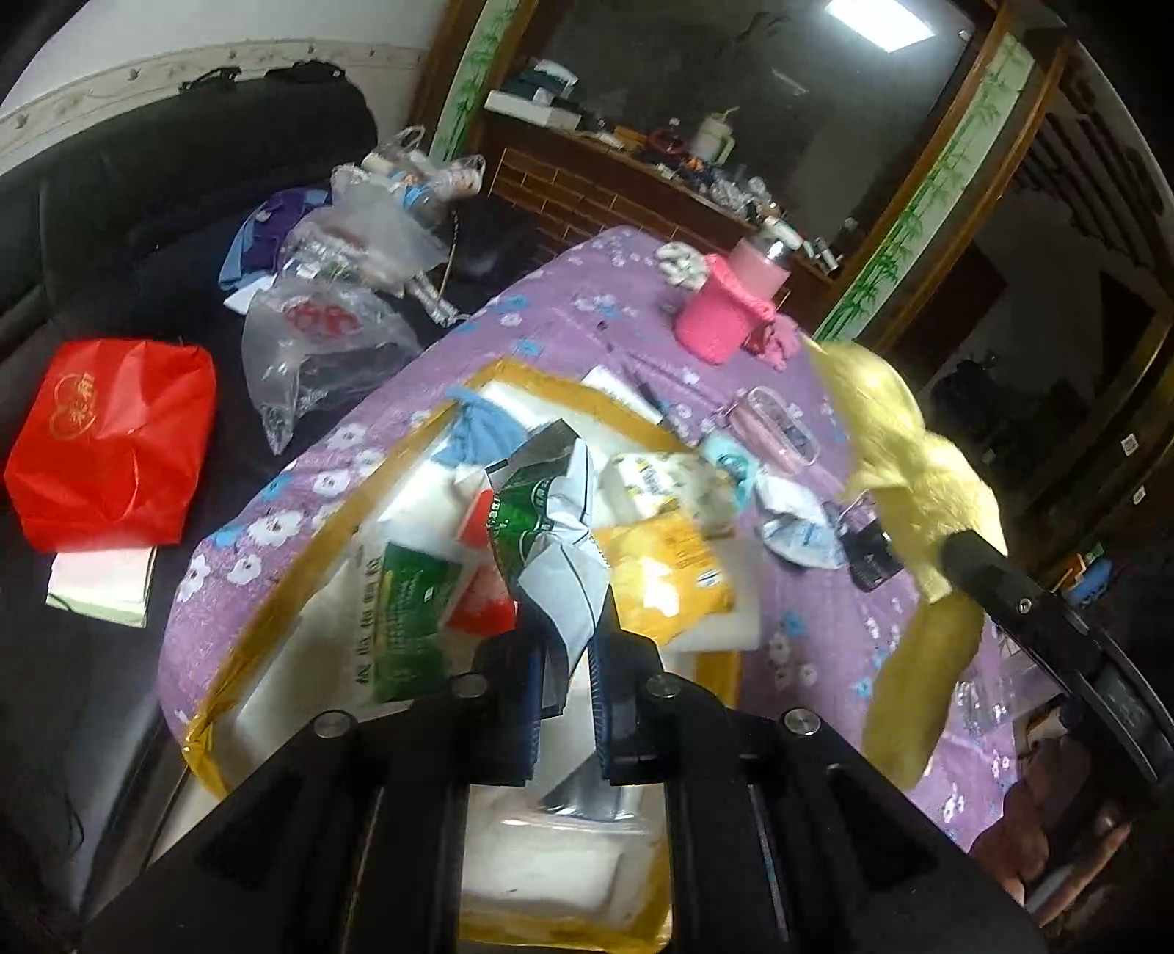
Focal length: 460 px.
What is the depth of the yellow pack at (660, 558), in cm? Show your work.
Physical span ≈ 5.3 cm
Edges: (647, 519), (685, 631)
Apparent span = √((685 − 647)² + (631 − 519)²) = 118 px
Distance = focal length × physical span / apparent span = 460 × 5.3 / 118 = 20.7 cm
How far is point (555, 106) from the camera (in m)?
1.03
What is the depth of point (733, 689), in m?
0.19
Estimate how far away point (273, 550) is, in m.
0.19
